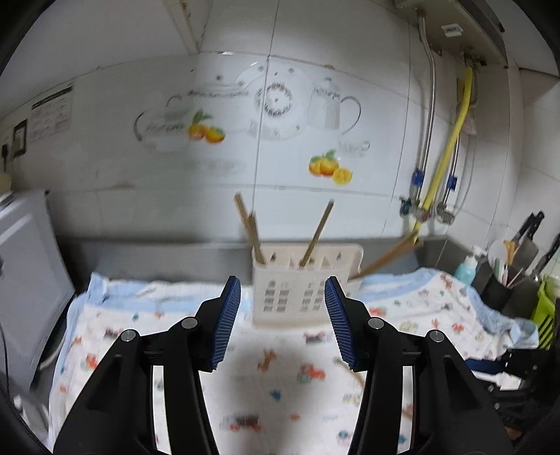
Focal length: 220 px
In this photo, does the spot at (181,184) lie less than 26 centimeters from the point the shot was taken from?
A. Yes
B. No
B. No
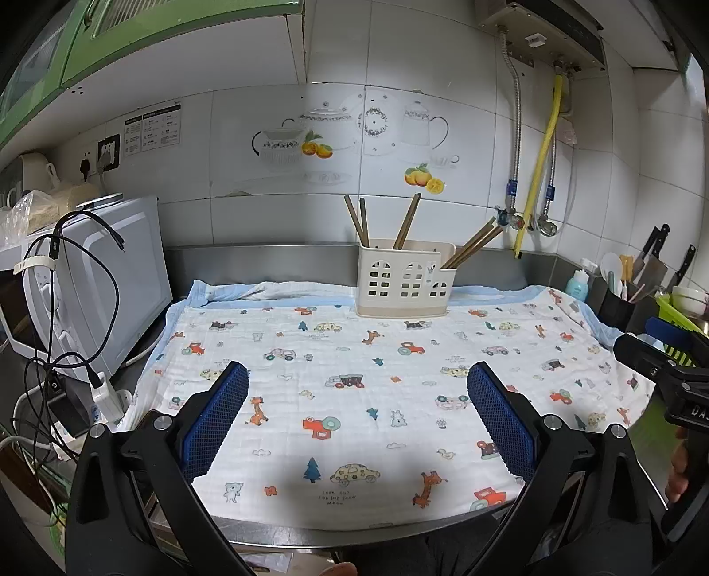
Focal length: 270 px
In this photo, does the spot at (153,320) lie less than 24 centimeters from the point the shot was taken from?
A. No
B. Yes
A. No
